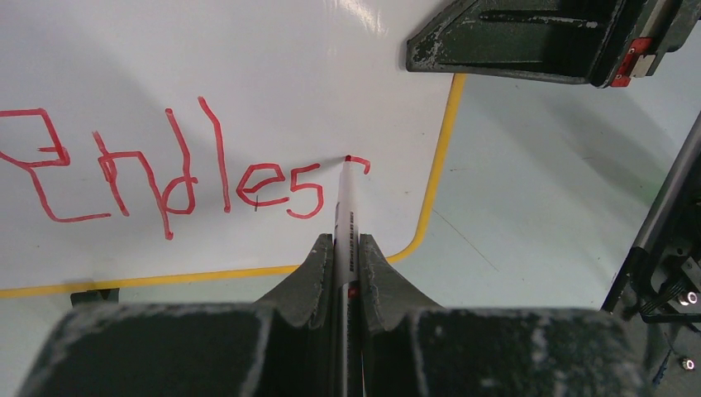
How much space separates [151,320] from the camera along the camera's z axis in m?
0.033

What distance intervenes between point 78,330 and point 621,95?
46.1 cm

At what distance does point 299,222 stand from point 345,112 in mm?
71

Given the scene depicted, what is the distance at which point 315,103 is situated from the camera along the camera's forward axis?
0.552 feet

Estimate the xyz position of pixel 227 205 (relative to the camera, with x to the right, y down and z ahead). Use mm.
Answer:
(-67, 3, 191)

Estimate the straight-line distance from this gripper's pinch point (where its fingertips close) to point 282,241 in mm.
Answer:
75

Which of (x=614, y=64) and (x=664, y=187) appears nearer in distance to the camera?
(x=614, y=64)

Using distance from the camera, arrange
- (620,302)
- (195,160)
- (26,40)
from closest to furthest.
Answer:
(26,40), (195,160), (620,302)

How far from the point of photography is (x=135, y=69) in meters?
0.144

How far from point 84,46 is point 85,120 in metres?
0.031

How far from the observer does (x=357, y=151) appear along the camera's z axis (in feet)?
0.613

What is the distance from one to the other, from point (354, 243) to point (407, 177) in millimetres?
82

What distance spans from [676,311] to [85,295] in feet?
1.459

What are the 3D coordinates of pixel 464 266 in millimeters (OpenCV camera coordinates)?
(90, 54, 283)

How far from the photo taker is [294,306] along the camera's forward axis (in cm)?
7.6

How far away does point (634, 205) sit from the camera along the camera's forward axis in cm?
33.3

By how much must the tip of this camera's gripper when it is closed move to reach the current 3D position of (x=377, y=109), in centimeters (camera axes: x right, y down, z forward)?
(1.4, -6.3, 2.7)

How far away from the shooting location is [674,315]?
28.9 centimetres

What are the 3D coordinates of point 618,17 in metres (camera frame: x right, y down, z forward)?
(0.103, -0.070, 0.137)

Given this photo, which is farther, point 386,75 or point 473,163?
point 473,163

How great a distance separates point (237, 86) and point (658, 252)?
376mm

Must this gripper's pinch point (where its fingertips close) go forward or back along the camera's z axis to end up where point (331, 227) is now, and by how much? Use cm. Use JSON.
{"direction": "forward", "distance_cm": 6.5}

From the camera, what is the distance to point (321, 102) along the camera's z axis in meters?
0.168

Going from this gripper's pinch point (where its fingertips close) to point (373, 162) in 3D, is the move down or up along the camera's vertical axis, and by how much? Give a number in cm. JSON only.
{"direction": "up", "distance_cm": 3.9}

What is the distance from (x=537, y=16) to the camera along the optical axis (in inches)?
5.91

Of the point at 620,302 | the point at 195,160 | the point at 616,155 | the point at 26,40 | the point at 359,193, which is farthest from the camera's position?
the point at 616,155

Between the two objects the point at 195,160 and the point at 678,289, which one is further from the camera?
the point at 678,289
